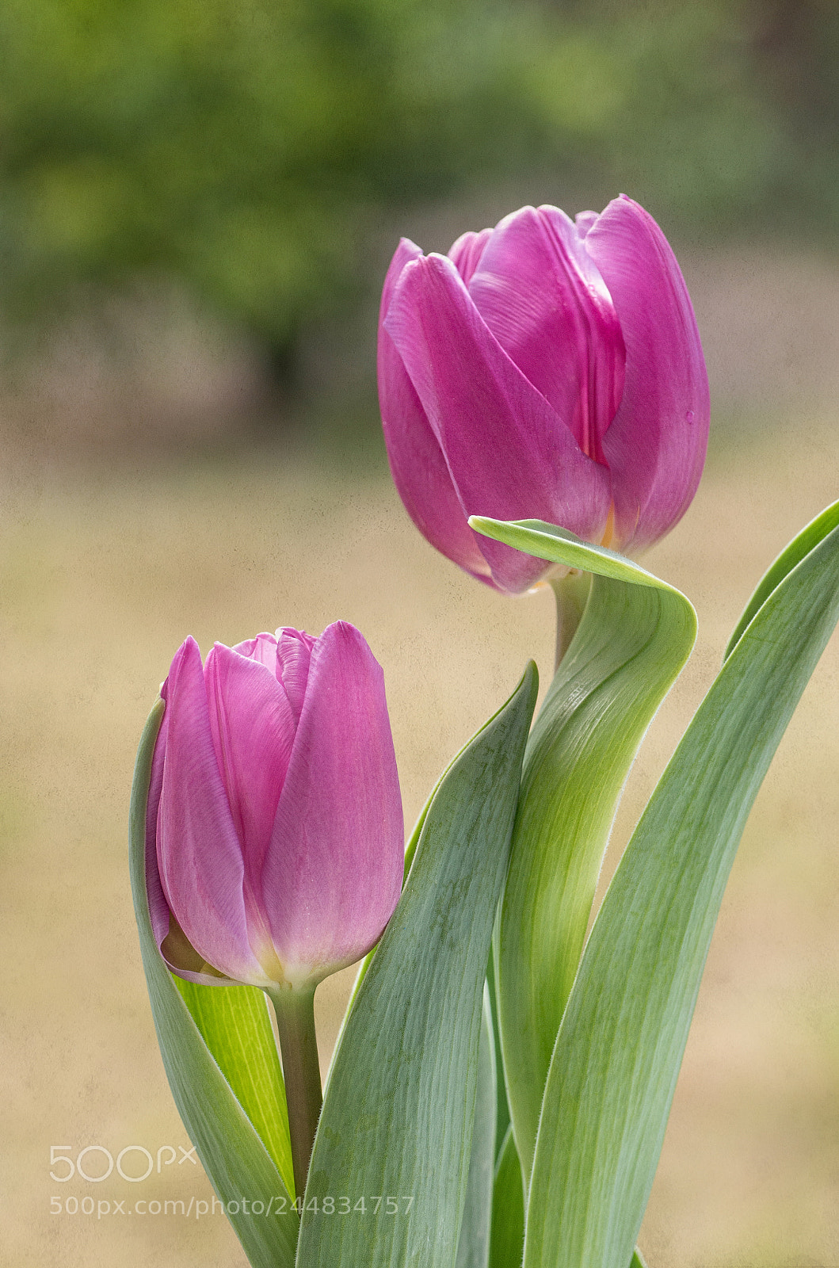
please estimate depth for the tulip petal @ [336, 817]
(Unit: centimetres) Round it. Digits only.

30

please estimate depth for the green leaf @ [577, 792]
(Unit: centimetres) Round it. Digits only.

32

please estimate depth for the tulip bud @ [543, 386]
(Unit: centimetres) Round it. Digits only.

32

Please check if the tulip bud @ [543, 386]'s width goes beyond 4 cm. (yes/no)

yes

How far does the tulip petal @ [336, 817] extend at its longest? (Unit: centimetres) Round it. Digits only.

5

